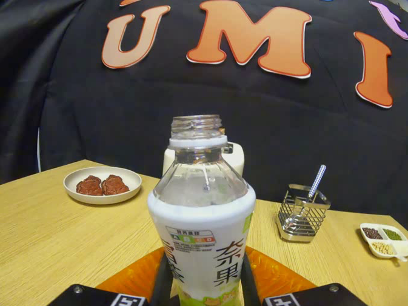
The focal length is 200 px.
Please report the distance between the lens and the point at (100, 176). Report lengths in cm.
46.2 centimetres
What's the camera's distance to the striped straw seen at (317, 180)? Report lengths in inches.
13.7 inches
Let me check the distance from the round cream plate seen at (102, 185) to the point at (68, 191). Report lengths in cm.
8.6 centimetres
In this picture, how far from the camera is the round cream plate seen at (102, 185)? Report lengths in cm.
40.1 centimetres
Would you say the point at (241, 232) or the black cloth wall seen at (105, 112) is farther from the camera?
the black cloth wall seen at (105, 112)
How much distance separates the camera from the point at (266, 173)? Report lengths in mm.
497 millimetres
